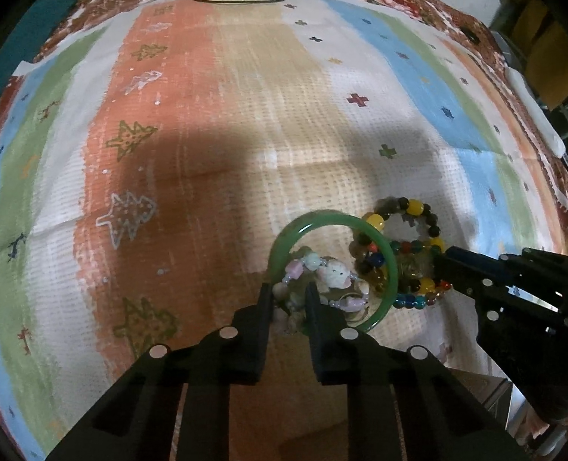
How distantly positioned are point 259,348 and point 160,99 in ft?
0.605

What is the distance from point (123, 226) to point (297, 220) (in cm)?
10.6

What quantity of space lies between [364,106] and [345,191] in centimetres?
9.3

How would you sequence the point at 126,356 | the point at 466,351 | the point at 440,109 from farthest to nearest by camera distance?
1. the point at 440,109
2. the point at 466,351
3. the point at 126,356

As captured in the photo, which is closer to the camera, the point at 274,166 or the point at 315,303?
the point at 315,303

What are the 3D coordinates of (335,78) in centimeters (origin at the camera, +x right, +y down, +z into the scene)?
(4.7, -14.2, 17.7)

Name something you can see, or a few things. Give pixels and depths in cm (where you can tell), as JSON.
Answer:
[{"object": "striped cloth", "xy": [247, 112], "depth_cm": 15.0}, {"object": "pale bracelet", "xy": [323, 283]}]

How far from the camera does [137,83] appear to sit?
143 mm

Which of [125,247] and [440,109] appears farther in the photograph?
[440,109]

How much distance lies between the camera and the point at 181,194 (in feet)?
0.414

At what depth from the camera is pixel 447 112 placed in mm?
201

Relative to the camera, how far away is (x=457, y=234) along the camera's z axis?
152 mm

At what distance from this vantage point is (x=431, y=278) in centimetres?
13.8

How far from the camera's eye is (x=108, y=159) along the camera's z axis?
0.401ft

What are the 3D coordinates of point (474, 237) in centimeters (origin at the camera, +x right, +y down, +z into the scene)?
(17.3, 0.5, 15.6)

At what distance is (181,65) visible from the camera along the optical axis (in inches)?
6.14

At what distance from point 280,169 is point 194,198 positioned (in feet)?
0.183

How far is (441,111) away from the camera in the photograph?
0.198 metres
